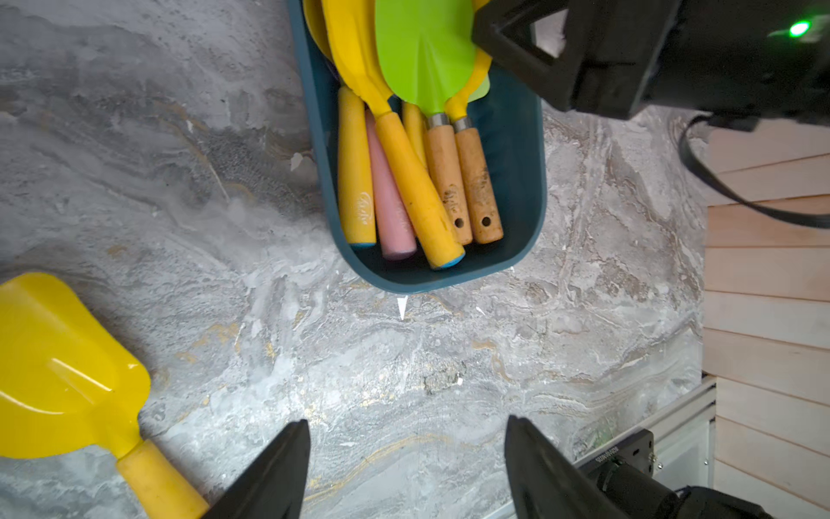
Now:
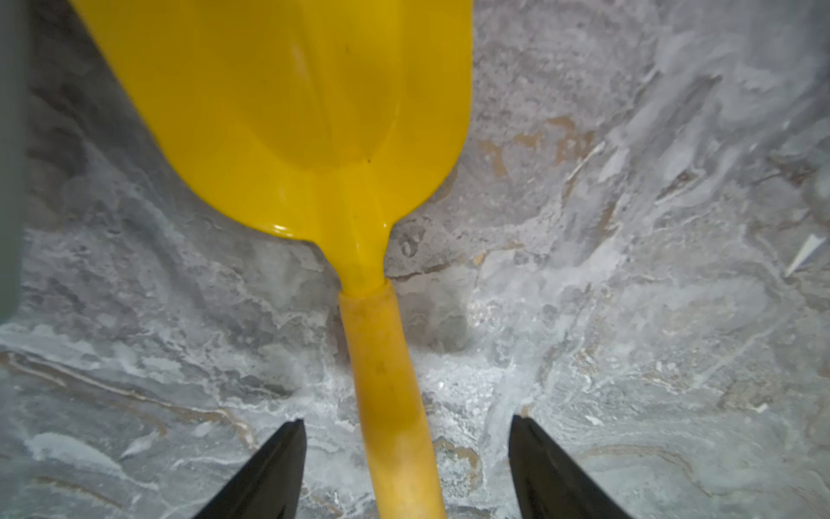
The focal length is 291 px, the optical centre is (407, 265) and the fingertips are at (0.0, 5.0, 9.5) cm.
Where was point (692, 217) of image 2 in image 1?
[320, 324]
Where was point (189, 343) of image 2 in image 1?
out of view
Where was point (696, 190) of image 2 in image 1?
[312, 314]
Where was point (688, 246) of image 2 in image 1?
[329, 336]
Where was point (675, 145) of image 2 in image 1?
[284, 305]
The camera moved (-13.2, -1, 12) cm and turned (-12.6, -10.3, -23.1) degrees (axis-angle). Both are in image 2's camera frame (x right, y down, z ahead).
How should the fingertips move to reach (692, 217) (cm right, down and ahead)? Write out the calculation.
Match in image 1: (320, 324)
Lens distortion: small
Corrected for the turn = (320, 324) rotated by (12.6, 10.3, 23.1) degrees = (371, 233)
Parallax in x = 371 - 692 = -321 px
Pixels from centre = 371 - 407 = -36 px
Depth = (focal length · move right - pixels from centre · move ahead) / parallax = (291 · (-13.2) - (-36) · 12) / (-321) = (-3841.2 - (-432)) / (-321) = -3409.2 / (-321) = 10.6 cm
Right of the camera = (x - centre x) · depth / focal length = (692 - 407) · 10.6 / 291 = 10.4 cm
Down from the camera = (y - centre y) · depth / focal length = (217 - 265) · 10.6 / 291 = -1.7 cm
From the fingertips = (right, down, depth) - fingertips = (10.4, -1.7, 10.6) - (0.0, 5.0, 9.5) = (10.4, -6.7, 1.1) cm
Between the fingers? no
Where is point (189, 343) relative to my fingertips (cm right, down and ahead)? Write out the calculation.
Match in image 1: out of view, so can't triangulate
Estimated depth ≈ 9.1 cm
Right of the camera = (x - centre x) · depth / focal length = (189 - 407) · 9.1 / 291 = -6.8 cm
Down from the camera = (y - centre y) · depth / focal length = (343 - 265) · 9.1 / 291 = 2.4 cm
From the fingertips = (right, down, depth) - fingertips = (-6.8, 2.4, 9.1) - (0.0, 5.0, 9.5) = (-6.8, -2.6, -0.4) cm
Between the fingers? no
